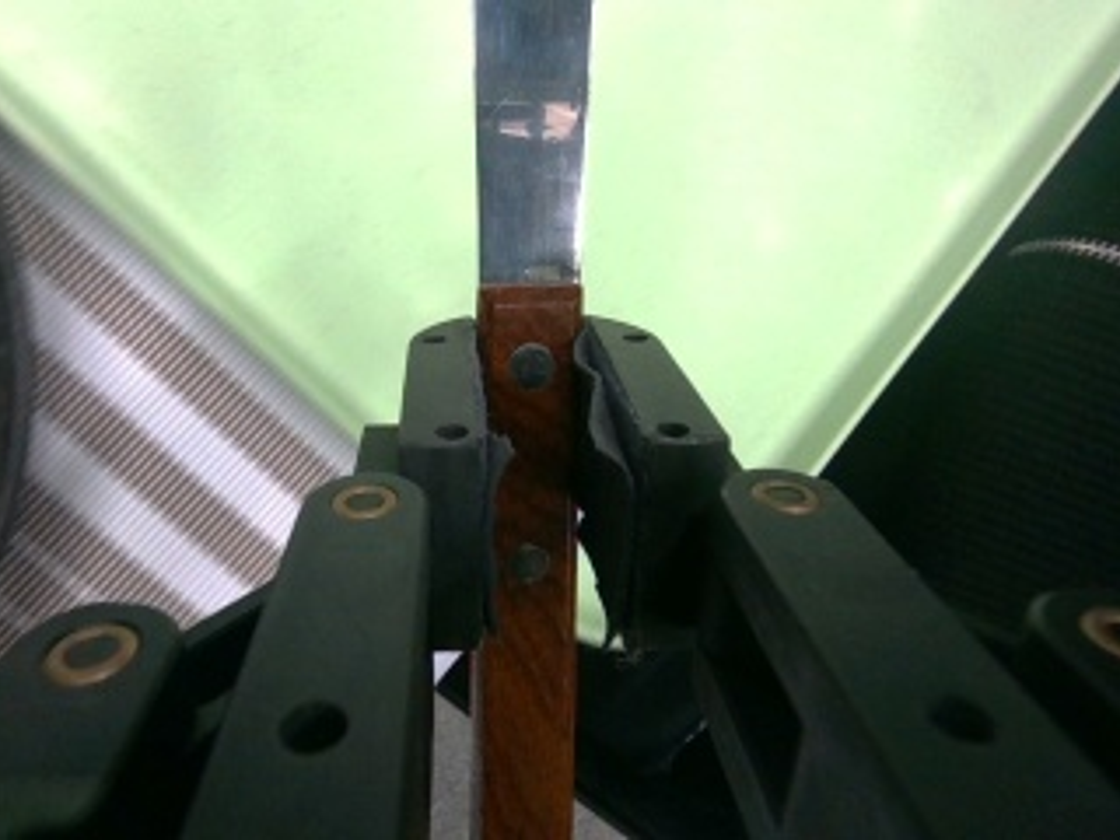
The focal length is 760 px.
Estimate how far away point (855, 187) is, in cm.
22.2
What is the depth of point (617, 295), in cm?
20.0
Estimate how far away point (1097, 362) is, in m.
0.216
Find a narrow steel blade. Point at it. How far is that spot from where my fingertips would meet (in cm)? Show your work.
Where the fingertips would meet: pixel (544, 433), depth ≈ 11.2 cm
Narrow steel blade: pixel (551, 166), depth ≈ 9.2 cm
Forward = object depth − fingertip depth = 9.2 − 11.2 = -2.0 cm
Right of the fingertips ≈ -0.1 cm
Down from the fingertips ≈ -3.3 cm
Distance = √(forward² + right² + down²) = √((-2.0)² + (-0.1)² + (-3.3)²) = 3.9 cm
